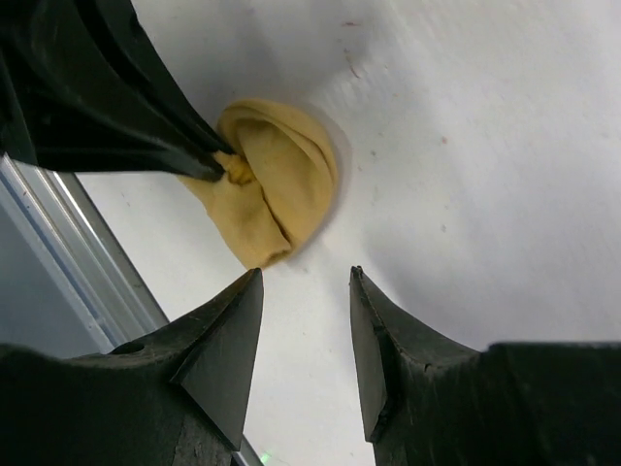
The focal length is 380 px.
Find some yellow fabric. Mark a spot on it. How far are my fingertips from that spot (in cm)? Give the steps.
Where the fingertips would meet: at (304, 278), depth ≈ 14.9 cm
Yellow fabric: at (270, 201), depth ≈ 19.4 cm
Forward = object depth - fingertip depth = 19.4 - 14.9 = 4.5 cm
Right of the fingertips ≈ -1.9 cm
Down from the fingertips ≈ -3.3 cm
Distance = sqrt(forward^2 + right^2 + down^2) = sqrt(4.5^2 + (-1.9)^2 + (-3.3)^2) = 5.9 cm
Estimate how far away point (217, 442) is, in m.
0.088
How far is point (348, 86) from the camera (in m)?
0.170
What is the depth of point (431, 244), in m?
0.180
